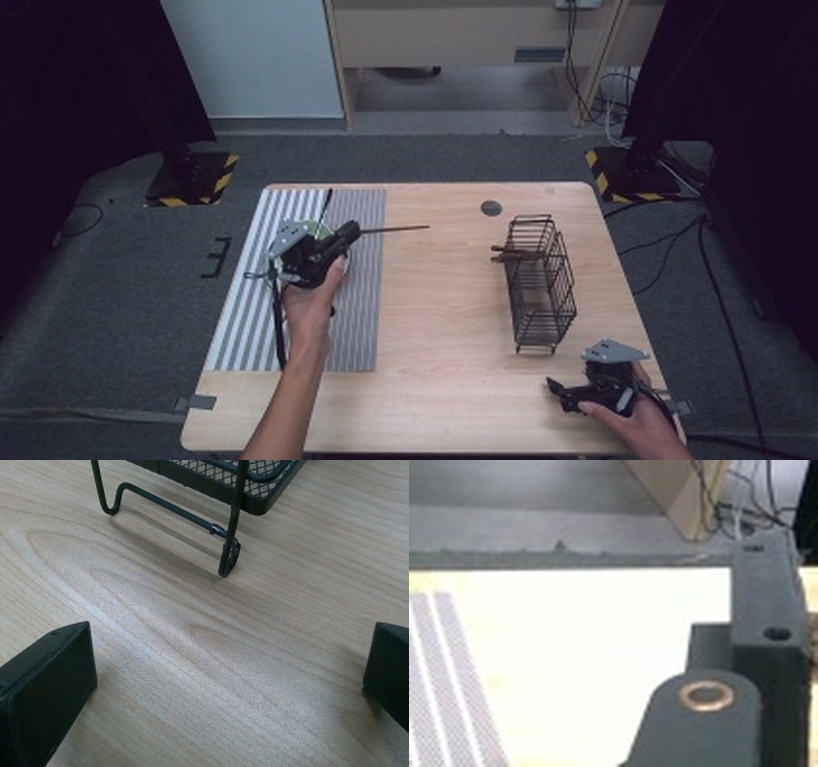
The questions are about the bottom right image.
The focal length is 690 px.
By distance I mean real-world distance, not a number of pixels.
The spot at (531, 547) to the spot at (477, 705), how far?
Close to 1.312 meters.
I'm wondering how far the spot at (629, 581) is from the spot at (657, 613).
Just about 0.037 meters.
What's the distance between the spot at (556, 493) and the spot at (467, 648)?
Looks like 1.565 meters.
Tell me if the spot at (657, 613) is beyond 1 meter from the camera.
no
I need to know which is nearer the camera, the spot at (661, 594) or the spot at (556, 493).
Looks like the spot at (661, 594).
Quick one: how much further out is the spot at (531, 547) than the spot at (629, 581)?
Something like 1.166 meters.
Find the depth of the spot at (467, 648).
The camera is 0.391 meters from the spot at (467, 648).
